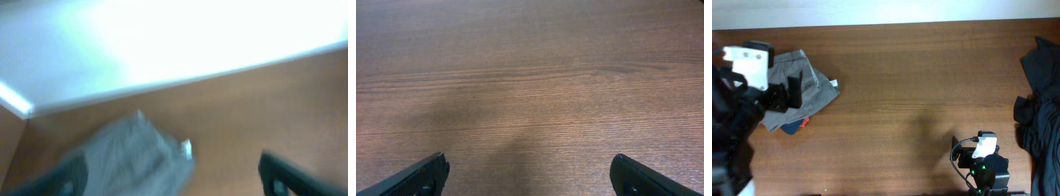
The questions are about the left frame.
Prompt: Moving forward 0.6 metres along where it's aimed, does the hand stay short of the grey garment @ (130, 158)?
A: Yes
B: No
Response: B

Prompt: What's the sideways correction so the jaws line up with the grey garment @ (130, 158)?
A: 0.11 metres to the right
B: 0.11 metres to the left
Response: B

